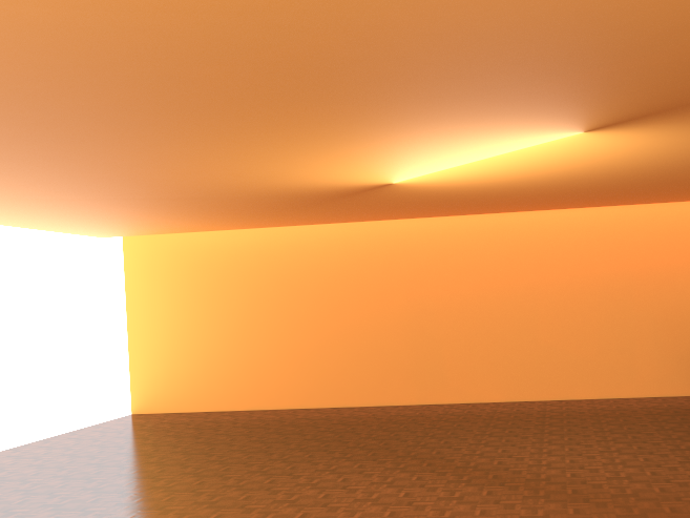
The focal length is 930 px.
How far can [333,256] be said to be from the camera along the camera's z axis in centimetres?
891

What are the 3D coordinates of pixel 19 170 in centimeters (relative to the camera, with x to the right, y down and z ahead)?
(-160, -43, 478)

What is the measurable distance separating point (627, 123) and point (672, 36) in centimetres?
140

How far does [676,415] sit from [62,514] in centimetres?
452

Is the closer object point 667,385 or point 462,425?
point 462,425

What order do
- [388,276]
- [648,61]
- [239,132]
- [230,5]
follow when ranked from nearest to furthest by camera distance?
[230,5], [648,61], [239,132], [388,276]

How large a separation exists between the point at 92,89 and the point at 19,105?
0.36 m

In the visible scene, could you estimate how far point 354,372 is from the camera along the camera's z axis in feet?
29.0

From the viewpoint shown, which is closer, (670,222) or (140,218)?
(140,218)

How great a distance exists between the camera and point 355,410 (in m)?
8.53

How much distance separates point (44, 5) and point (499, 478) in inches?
138

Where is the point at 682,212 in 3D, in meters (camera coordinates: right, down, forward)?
(3.03, -0.42, 8.21)

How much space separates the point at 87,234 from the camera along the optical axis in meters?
8.58

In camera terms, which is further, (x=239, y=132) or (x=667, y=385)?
(x=667, y=385)

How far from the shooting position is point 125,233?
8.64m

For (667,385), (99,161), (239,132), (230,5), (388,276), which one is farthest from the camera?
(388,276)

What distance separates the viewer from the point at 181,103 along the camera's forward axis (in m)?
3.39

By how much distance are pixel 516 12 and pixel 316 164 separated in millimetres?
2563

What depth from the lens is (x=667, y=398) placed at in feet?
26.3

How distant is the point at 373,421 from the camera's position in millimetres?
7617

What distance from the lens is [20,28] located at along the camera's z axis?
248 cm

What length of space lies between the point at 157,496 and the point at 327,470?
1015 mm

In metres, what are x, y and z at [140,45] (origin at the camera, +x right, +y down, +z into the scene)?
(-0.56, -0.58, 2.66)
